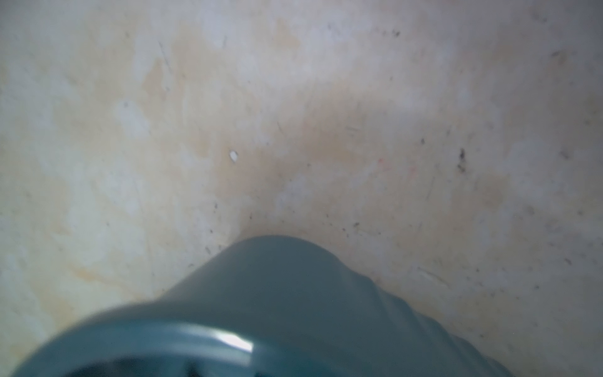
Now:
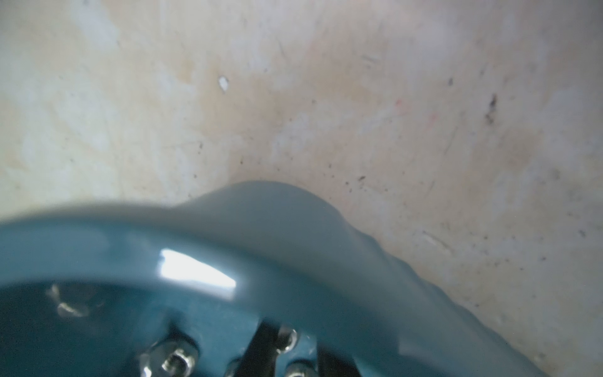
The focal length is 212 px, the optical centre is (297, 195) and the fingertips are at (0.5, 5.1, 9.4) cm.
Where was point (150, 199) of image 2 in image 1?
[173, 253]
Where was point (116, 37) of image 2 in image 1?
[148, 128]
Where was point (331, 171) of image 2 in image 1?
[329, 220]
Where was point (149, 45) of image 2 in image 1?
[173, 131]
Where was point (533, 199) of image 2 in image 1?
[515, 232]
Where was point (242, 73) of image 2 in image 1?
[249, 147]
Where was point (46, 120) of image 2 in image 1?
[89, 194]
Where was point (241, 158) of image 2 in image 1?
[250, 214]
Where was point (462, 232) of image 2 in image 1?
[454, 266]
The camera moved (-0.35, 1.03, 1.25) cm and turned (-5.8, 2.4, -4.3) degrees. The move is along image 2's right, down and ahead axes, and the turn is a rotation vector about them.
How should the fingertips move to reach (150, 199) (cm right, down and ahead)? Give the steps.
In image 1: (173, 253)
Lens distortion: small, but non-square pixels can throw off triangulation
Estimated depth ≈ 9.5 cm
Right of the camera = (x - centre x) × depth / focal length = (150 - 297) × 9.5 / 212 = -6.6 cm
Down from the camera = (y - centre y) × depth / focal length = (199 - 195) × 9.5 / 212 = 0.2 cm
From the fingertips = (right, down, depth) - fingertips = (-6.6, 0.2, 9.5) - (0.5, 5.1, 9.4) = (-7.1, -4.9, 0.1) cm
Between the fingers? no
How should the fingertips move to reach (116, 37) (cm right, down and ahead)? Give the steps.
In image 1: (148, 128)
Lens distortion: small
Corrected for the turn = (148, 128) rotated by (5.8, -2.4, 4.3) degrees = (134, 89)
Disparity in y = 89 - 37 = 52 px
Pixels from centre = 89 - 195 = -106 px
Depth = (focal length × move down - pixels from centre × move ahead) / disparity = (212 × 1.03 - (-106) × 1.25) / 52 = (218.36 - (-132.5)) / 52 = 350.86 / 52 = 6.7 cm
Right of the camera ≈ -5.8 cm
Down from the camera ≈ -4.7 cm
From the fingertips = (right, down, depth) - fingertips = (-5.8, -4.7, 6.7) - (0.5, 5.1, 9.4) = (-6.3, -9.8, -2.7) cm
Between the fingers? no
